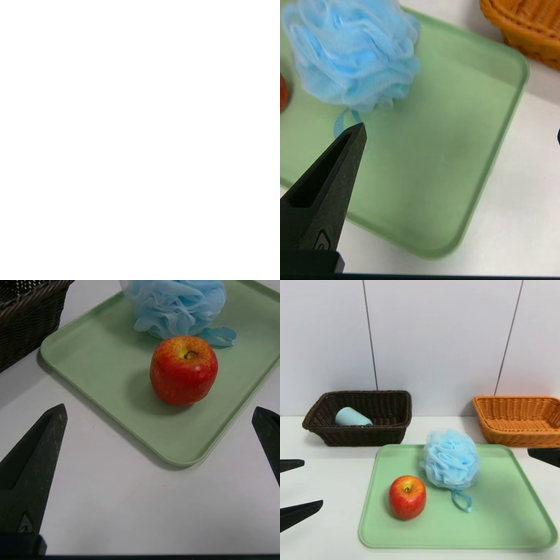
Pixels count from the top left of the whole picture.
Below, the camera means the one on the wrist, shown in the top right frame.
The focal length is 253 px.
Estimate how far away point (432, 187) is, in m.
0.28
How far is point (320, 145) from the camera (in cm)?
29.8
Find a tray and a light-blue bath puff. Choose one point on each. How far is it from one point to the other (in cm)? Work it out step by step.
Tray: at (429, 163), depth ≈ 29.2 cm
Light-blue bath puff: at (353, 54), depth ≈ 23.2 cm
Offset across the image ≈ 12.5 cm
Depth offset = 29.2 - 23.2 = 6.0 cm
Total distance = √(offset across the image² + depth offset²) = √(12.5² + 6.0²) = 13.9 cm
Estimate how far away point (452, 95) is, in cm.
31.3
